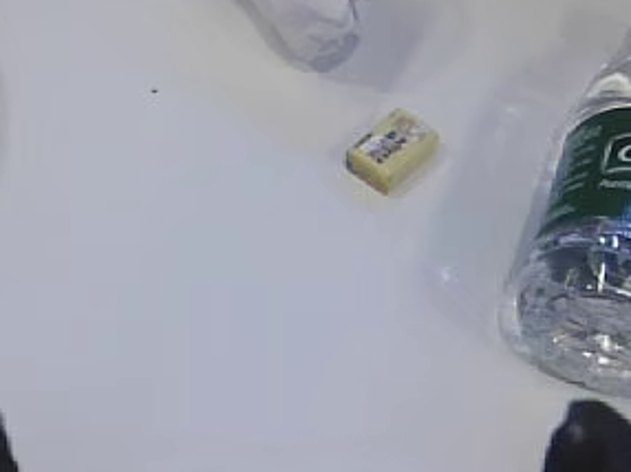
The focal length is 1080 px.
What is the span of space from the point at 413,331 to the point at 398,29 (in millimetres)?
156

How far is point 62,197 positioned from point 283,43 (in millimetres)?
122

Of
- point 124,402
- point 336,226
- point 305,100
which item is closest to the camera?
point 124,402

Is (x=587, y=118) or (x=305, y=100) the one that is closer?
(x=587, y=118)

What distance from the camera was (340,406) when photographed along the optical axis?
36.5 cm

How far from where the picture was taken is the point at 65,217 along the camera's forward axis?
0.406 m

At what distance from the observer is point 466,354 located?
380mm

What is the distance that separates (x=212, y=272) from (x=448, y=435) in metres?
0.102

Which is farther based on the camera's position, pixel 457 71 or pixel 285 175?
pixel 457 71

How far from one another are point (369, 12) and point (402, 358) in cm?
17.8

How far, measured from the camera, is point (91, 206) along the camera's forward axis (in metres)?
0.410

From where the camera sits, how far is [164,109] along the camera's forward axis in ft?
1.450

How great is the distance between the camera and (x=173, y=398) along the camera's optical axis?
363 mm

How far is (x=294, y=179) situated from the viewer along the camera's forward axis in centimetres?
42.3

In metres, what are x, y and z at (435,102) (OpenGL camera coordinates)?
(0.050, 0.056, -0.452)

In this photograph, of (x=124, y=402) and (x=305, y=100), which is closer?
(x=124, y=402)

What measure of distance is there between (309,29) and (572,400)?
0.174m

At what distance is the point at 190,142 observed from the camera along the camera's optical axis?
43.1cm

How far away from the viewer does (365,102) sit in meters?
0.450

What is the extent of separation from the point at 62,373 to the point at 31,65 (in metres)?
0.151

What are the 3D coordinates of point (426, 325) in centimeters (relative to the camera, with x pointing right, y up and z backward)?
(3.9, -3.2, -38.6)

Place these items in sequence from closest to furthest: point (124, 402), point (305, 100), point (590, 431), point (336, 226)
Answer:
point (590, 431) < point (124, 402) < point (336, 226) < point (305, 100)

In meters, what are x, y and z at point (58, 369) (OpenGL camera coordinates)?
(-0.088, -0.045, -0.368)
